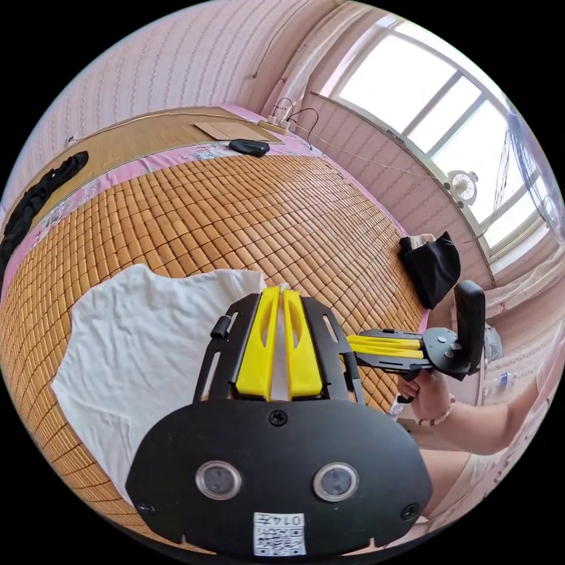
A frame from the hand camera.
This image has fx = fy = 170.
(1) Depth-wise, which is further back, the surface at (252, 374) or the surface at (223, 260)?
Solution: The surface at (223, 260).
(2) Is the surface at (302, 186) located more distant from the camera compared to the surface at (219, 207)? Write 1 for yes and 0 for no.
Solution: 1
(3) Check whether the distance from the camera to the surface at (192, 290) exceeds 40 centimeters. Write 1 for yes and 0 for no.
Solution: 0
